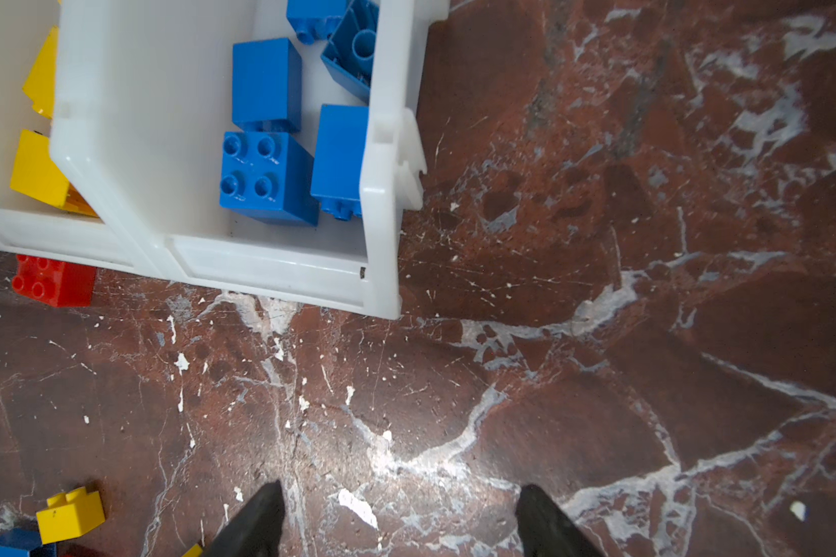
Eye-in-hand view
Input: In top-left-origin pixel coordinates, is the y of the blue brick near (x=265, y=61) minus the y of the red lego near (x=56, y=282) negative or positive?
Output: negative
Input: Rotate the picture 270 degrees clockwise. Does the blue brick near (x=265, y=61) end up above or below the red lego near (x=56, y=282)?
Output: above
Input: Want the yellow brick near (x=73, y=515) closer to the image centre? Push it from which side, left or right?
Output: left
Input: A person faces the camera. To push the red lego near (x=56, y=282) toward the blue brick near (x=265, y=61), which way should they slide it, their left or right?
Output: left
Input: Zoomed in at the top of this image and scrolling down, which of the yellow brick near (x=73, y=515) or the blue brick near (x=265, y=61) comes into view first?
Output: the blue brick
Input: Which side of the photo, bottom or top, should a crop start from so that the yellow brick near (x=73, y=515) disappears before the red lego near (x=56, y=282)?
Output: bottom
